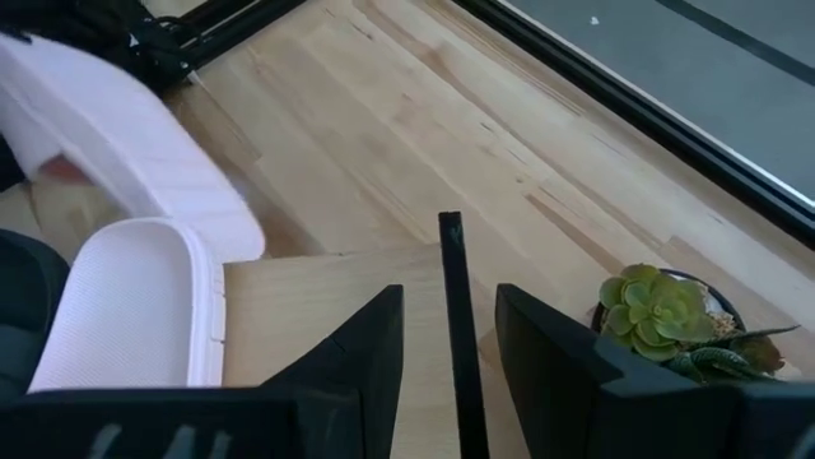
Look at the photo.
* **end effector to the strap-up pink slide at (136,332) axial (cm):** 7.1
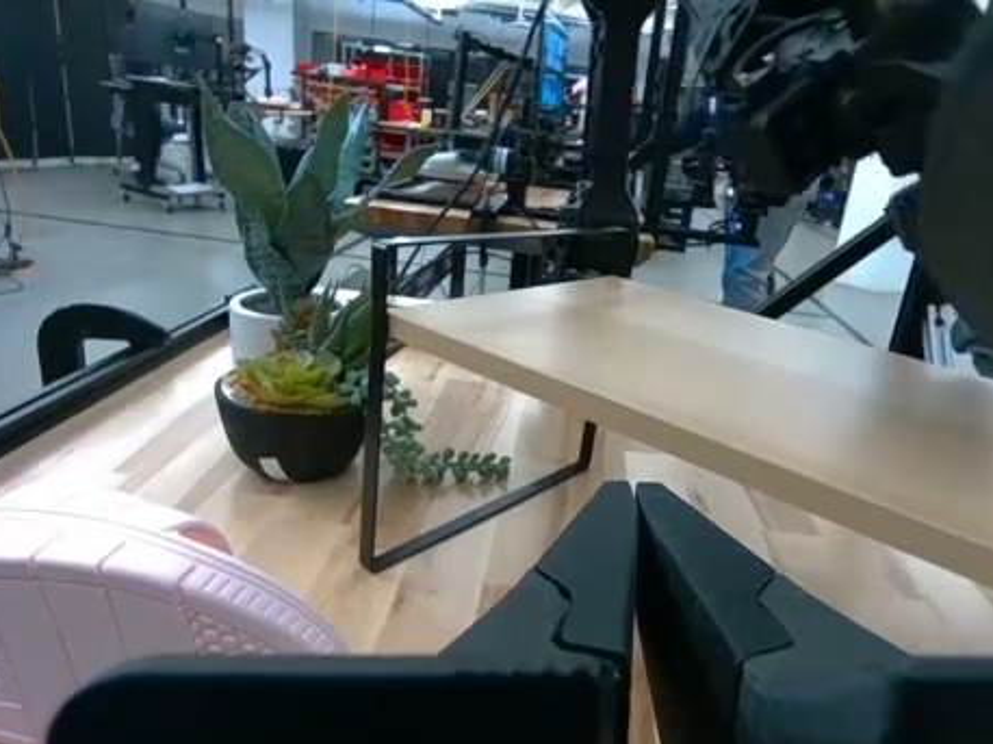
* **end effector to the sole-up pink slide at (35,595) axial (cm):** 9.9
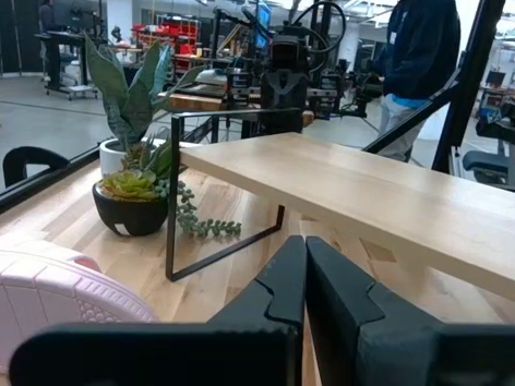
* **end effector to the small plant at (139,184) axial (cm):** 32.6
